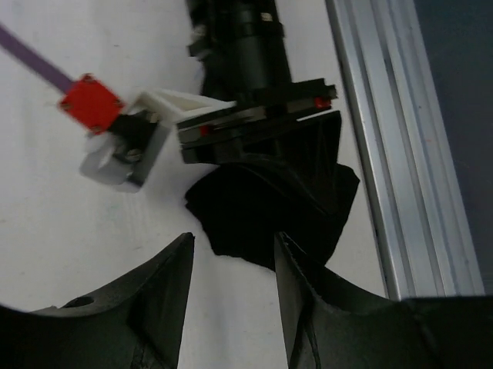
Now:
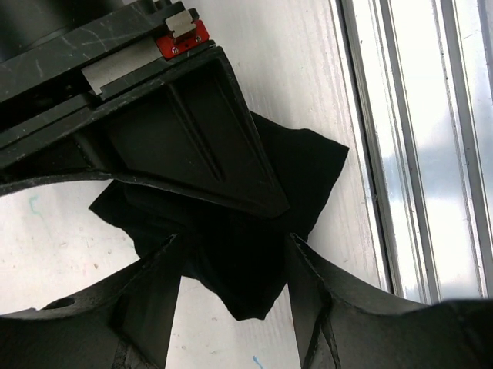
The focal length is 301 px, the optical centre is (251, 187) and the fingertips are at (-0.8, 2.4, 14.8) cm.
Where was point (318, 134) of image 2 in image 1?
[351, 170]
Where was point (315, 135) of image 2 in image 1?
[350, 170]
